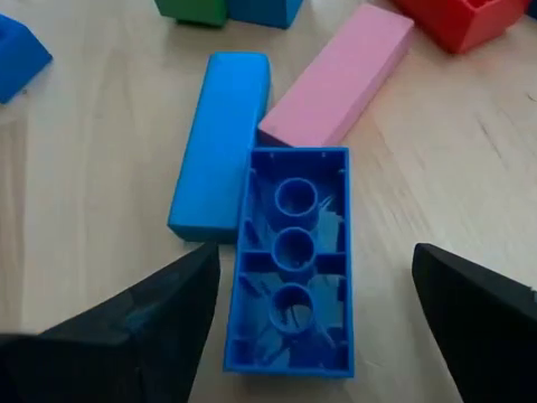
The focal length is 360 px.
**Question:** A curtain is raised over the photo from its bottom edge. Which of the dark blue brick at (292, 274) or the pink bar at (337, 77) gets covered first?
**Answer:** the dark blue brick

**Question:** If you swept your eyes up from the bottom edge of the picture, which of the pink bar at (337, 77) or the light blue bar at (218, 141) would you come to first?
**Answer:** the light blue bar

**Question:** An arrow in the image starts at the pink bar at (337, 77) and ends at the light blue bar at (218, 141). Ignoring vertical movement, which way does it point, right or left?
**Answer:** left

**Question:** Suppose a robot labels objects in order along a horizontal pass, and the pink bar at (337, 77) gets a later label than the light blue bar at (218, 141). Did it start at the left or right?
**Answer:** left

